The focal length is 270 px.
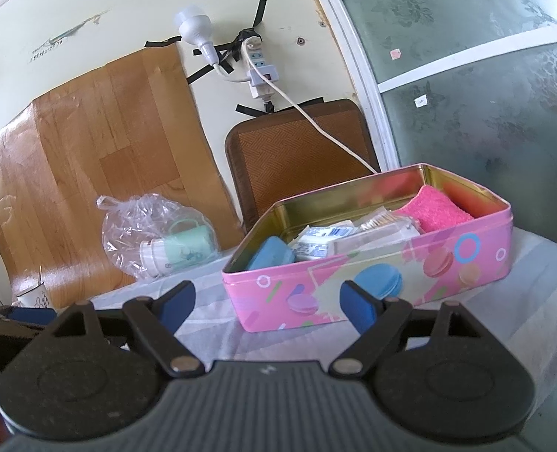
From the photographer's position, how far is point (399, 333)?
0.238 ft

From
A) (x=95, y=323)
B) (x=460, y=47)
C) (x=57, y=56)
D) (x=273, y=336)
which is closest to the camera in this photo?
(x=95, y=323)

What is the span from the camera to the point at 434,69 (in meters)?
0.38

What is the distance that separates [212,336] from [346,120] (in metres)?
0.57

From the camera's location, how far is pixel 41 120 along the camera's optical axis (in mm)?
456

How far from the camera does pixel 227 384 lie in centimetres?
5.1

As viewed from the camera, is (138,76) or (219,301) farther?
(138,76)

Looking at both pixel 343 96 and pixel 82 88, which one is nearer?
pixel 82 88

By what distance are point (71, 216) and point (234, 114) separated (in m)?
0.49

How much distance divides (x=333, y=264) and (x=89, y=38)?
785 mm

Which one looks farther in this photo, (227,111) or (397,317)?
(227,111)

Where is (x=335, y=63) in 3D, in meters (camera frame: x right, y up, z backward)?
(0.154, 0.424, -0.620)

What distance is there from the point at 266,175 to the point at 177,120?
0.24 m

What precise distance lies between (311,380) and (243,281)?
19.9 cm

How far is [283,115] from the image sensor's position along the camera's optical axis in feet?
1.97

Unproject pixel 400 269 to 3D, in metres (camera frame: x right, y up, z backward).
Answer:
(0.102, -0.036, -0.213)

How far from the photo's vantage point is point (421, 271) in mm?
210

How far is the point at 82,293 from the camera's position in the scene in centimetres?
55.3

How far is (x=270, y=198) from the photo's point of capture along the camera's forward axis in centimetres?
63.2

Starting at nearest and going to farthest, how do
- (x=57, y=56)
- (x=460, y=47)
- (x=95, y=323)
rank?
(x=95, y=323)
(x=460, y=47)
(x=57, y=56)

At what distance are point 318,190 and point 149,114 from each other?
1.368 ft

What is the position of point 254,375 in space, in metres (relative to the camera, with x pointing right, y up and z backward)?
(-0.005, -0.033, -0.054)

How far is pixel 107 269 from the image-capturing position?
583mm
